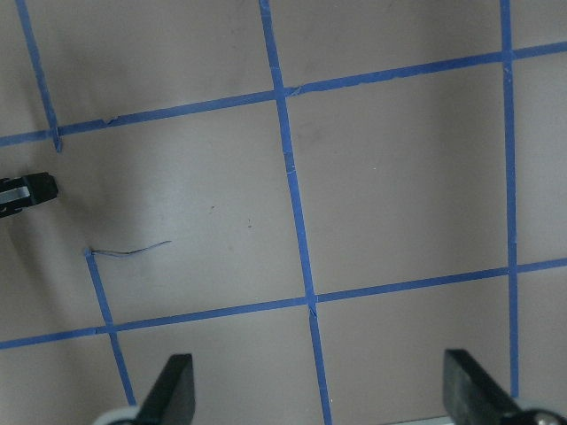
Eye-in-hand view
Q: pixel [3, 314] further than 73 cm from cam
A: no
